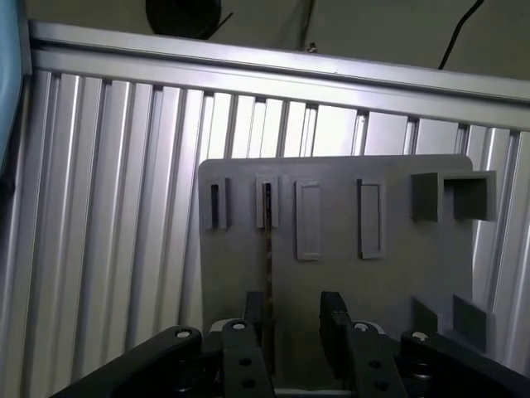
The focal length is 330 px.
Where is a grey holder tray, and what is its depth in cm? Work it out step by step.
Position in the image: (374, 230)
Edges: (202, 275), (471, 269)
Apparent size = √((471 - 202)² + (275 - 269)²) = 269 px
Real size ≈ 20.4 cm
Distance = focal length · real size / apparent size = 330 · 20.4 / 269 = 25.0 cm
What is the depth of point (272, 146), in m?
0.250
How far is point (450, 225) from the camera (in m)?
0.245
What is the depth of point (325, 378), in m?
0.250
